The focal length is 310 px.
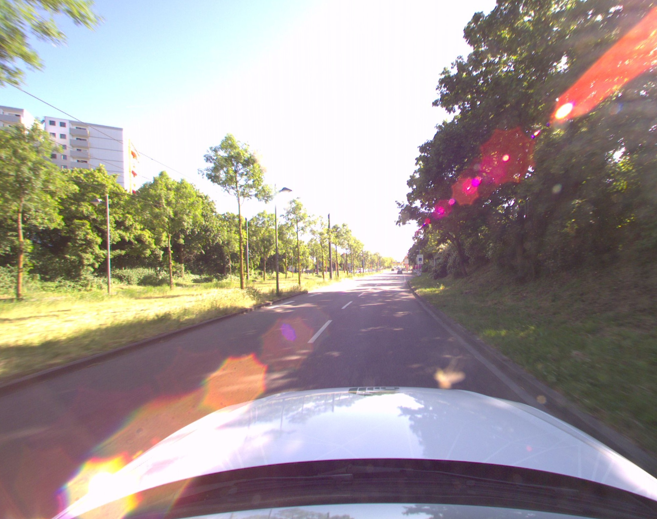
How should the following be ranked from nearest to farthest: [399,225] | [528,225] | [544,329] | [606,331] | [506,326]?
[606,331], [544,329], [506,326], [528,225], [399,225]

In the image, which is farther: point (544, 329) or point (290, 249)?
point (290, 249)

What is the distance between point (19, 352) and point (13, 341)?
187 cm

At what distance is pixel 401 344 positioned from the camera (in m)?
6.29

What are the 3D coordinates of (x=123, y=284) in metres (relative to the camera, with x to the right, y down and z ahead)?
(-21.42, 2.72, 36.67)

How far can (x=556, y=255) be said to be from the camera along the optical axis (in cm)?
1020

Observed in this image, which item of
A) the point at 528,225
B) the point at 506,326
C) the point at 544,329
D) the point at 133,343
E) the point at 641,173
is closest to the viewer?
the point at 544,329

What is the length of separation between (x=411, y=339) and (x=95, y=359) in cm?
573

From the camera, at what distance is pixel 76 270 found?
102 ft

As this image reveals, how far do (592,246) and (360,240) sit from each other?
5172cm

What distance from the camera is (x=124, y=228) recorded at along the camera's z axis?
39.4 metres

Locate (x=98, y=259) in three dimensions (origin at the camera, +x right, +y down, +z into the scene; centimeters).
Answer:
(-2108, 1, 3250)

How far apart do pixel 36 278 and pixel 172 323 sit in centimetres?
2785

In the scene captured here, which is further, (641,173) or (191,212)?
(191,212)

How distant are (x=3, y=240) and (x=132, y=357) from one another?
91.0ft

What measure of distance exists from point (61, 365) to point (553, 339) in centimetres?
791

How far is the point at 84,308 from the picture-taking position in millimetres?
15537

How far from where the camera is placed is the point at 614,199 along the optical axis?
8.97m

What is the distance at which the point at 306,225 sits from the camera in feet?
82.0

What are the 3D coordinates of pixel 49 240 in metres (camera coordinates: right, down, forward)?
(-34.52, -2.25, 44.71)

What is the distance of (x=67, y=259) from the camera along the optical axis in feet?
115

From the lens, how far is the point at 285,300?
55.7ft

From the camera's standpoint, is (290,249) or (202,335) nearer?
(202,335)
